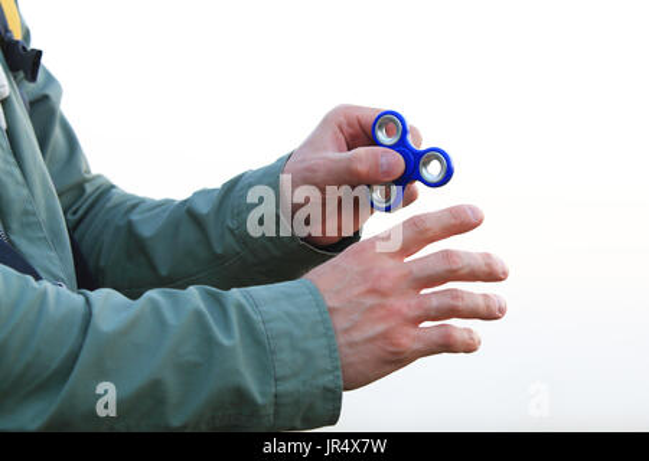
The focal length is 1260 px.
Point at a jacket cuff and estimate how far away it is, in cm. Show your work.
Position in the image: (300, 355)
Edges: (287, 283), (315, 427)
Size in pixels = √((315 − 287)² + (427 − 283)²) = 147 px
True size ≈ 12.5 cm
Depth = focal length × true size ÷ size in pixels = 1260 × 12.5 ÷ 147 = 107.1 cm
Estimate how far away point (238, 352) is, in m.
1.063
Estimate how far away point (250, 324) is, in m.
1.080
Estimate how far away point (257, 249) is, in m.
1.385
